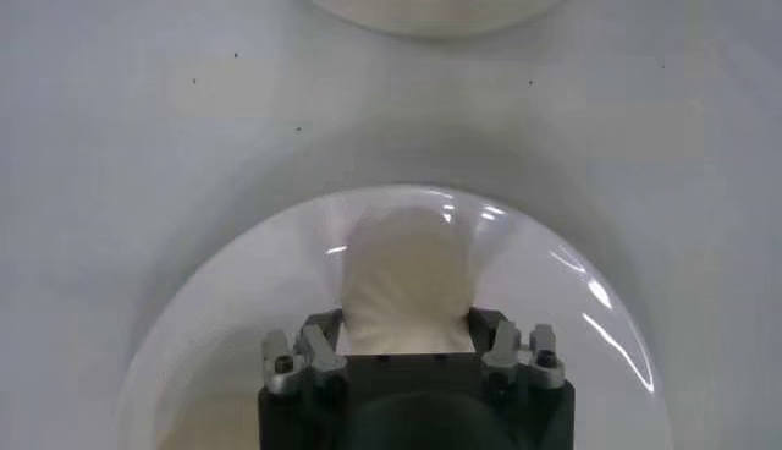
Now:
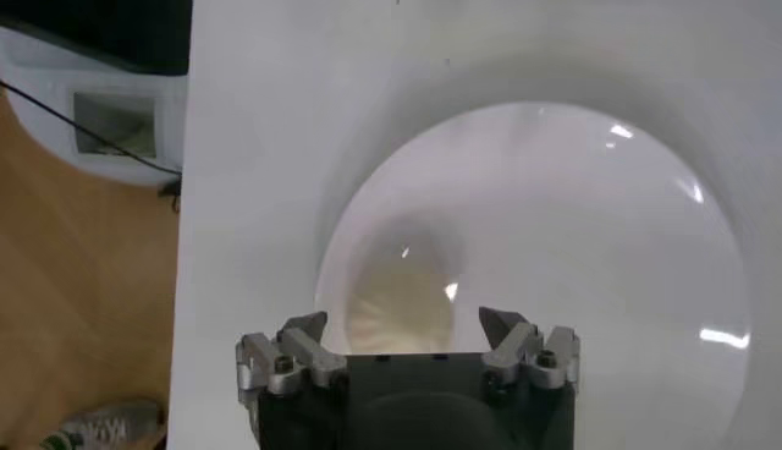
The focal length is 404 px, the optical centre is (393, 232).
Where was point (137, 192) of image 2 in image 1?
hidden
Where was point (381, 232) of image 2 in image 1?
[212, 348]
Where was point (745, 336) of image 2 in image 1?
out of view
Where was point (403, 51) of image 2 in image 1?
[244, 113]
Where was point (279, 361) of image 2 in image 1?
on the gripper
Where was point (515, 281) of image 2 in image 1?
hidden
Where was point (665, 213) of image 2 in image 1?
[569, 307]
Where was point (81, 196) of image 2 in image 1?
out of view
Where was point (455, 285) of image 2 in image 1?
hidden
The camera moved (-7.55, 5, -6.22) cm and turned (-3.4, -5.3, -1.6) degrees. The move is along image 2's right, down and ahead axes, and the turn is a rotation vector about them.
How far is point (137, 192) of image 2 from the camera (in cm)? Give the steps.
In image 1: hidden, so can't triangulate
Depth ~ 106.0 cm
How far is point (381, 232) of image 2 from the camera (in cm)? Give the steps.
In image 1: (212, 348)
Lens distortion: small
With the camera's turn undone = (212, 348) rotated by (3.4, 5.3, 1.6) degrees = (255, 314)
Disparity in x = 255 - 381 = -126 px
Pixels from centre = 255 - 393 = -138 px
Depth = (focal length * move right - pixels from centre * move ahead) / disparity = (404 * (-7.55) - (-138) * (-6.22)) / (-126) = (-3050.2 - 858.36) / (-126) = -3908.56 / (-126) = 31.0 cm
